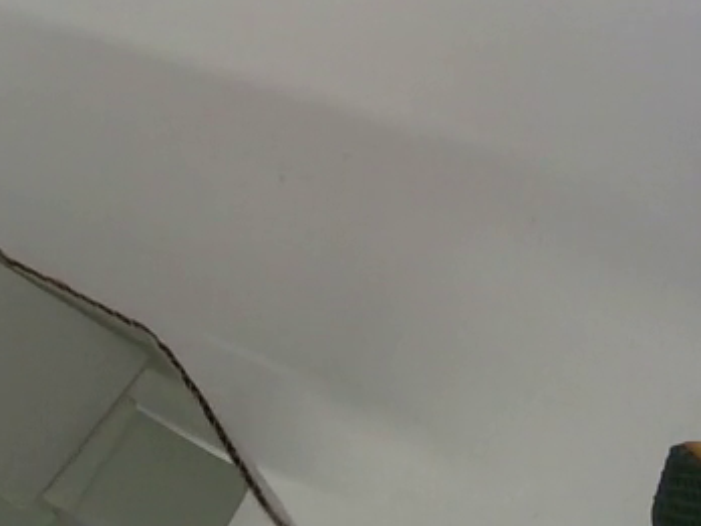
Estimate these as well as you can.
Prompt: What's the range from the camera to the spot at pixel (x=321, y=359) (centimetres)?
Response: 29.4 cm

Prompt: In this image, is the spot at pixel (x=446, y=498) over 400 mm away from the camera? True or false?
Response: false

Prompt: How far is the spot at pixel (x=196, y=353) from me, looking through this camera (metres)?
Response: 0.295 m

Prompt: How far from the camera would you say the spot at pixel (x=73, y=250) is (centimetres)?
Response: 30.7 cm

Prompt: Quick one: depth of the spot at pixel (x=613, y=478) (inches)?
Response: 11.1 in

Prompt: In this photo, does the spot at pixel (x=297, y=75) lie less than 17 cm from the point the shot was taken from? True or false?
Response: false

